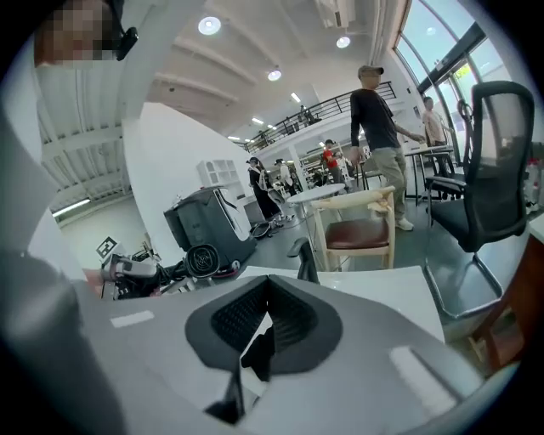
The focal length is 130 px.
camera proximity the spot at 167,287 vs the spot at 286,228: The spot at 167,287
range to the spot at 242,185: 3.74 m
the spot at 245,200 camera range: 3.13 m
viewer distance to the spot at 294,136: 5.22 m
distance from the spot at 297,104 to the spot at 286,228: 6.26 m
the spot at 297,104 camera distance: 5.01 m
